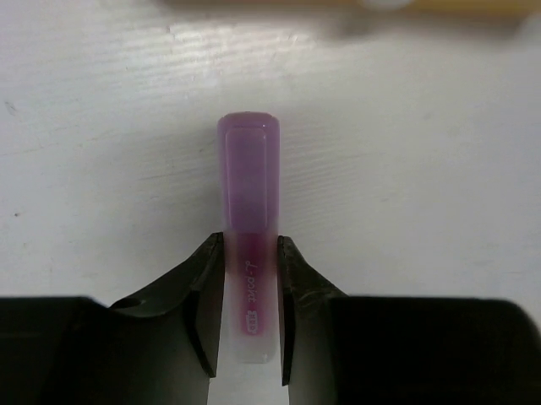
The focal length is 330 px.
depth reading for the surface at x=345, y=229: 7 inches
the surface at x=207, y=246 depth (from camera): 5 inches
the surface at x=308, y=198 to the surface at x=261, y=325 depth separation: 1 inch
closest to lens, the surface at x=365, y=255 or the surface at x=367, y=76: The surface at x=367, y=76
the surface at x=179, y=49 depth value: 6 inches
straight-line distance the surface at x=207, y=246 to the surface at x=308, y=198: 3 inches
